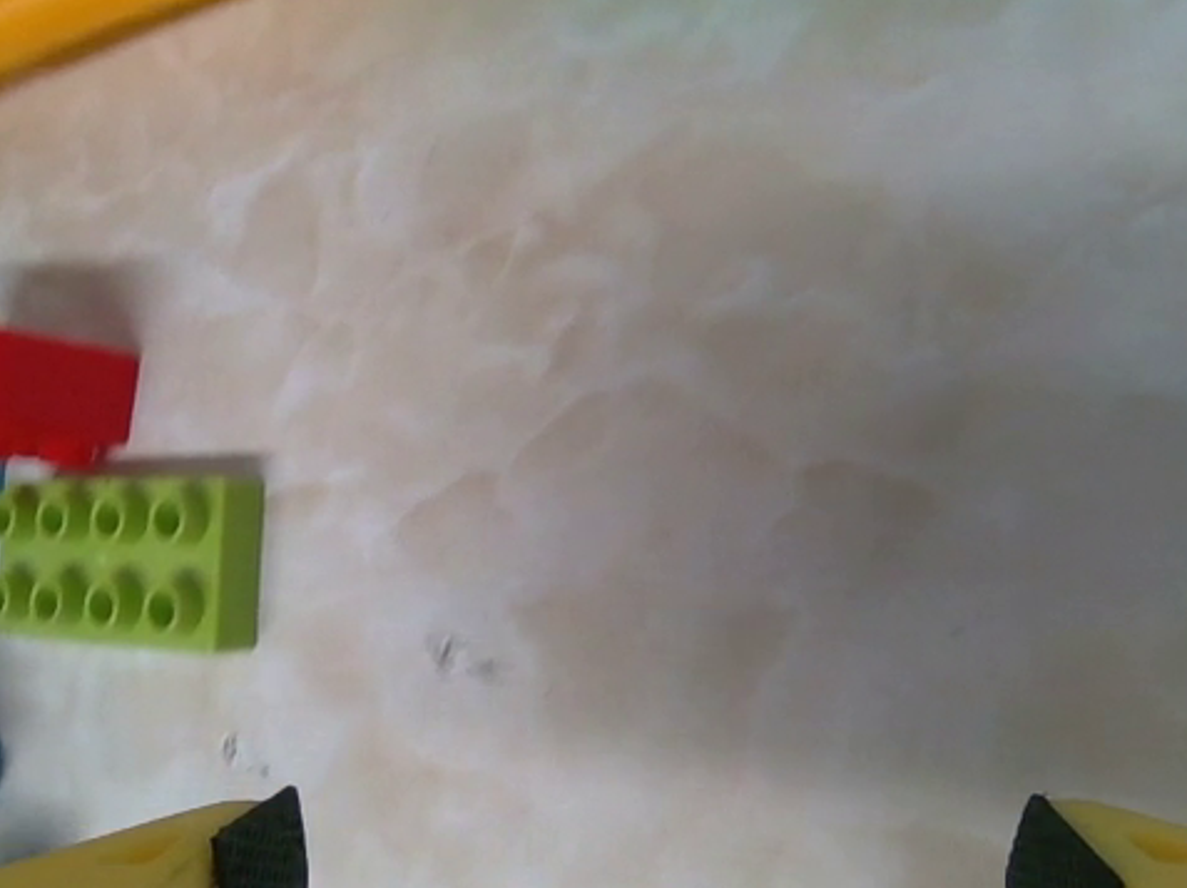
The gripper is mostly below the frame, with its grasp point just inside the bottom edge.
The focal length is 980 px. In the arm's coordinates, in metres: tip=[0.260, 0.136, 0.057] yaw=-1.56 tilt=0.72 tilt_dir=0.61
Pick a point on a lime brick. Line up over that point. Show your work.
Lime brick: pixel (128, 563)
Where the gripper would land: (802, 773)
Gap right in the image ≈ -0.126 m
Gap up in the image ≈ 0.032 m
Image right, in the arm's axes = (cos(yaw), sin(yaw)) = (cos(-1.56), sin(-1.56)) = (0.011, -1.000)
Image up, in the arm's axes = (-sin(yaw), cos(yaw)) = (1.000, 0.011)
Move = gap right × image right + gap up × image up = -0.126 × (0.011, -1.000) + 0.032 × (1.000, 0.011) = (0.031, 0.126) m
New position = tip + move = (0.260, 0.136) + (0.031, 0.126) = (0.291, 0.262) m
Distance to move = √(0.031² + 0.126²) = 0.130 m
Lined up before moving (within 0.02 m)? 0.130 ≥ 0.02, so no
